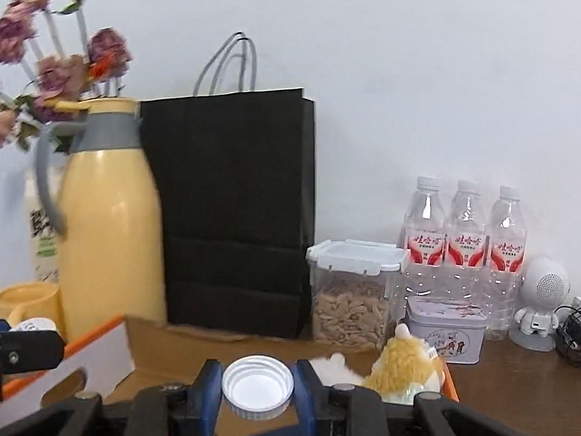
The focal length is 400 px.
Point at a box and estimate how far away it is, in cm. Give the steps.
Pixel: (352, 274)
Edges: (311, 289), (393, 296)
Apparent size = √((393 - 311)² + (296 - 289)²) = 82 px
Physical size ≈ 10.5 cm
Depth = focal length × physical size / apparent size = 400 × 10.5 / 82 = 51.2 cm
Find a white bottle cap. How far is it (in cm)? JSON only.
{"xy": [423, 183], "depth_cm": 51.5}
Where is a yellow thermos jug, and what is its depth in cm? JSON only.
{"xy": [104, 216], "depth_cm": 41.9}
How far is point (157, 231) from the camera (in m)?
0.47
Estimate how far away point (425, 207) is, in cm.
52.7
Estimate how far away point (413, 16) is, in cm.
47.5
